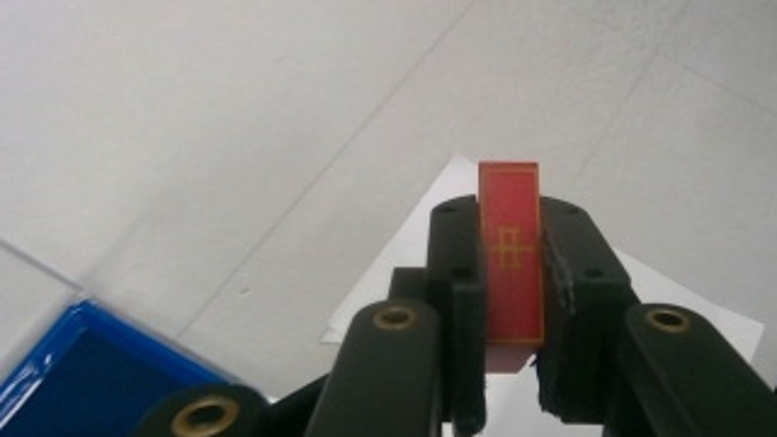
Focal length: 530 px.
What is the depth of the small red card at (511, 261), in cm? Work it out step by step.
Real size ~ 4.2 cm
Edges: (506, 162), (518, 368)
Size in the image = sqrt((518 - 506)**2 + (368 - 162)**2) = 206 px
Depth = focal length * real size / size in the image = 530 * 4.2 / 206 = 10.8 cm
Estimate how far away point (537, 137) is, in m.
0.237
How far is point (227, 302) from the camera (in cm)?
19.8
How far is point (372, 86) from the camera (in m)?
0.240
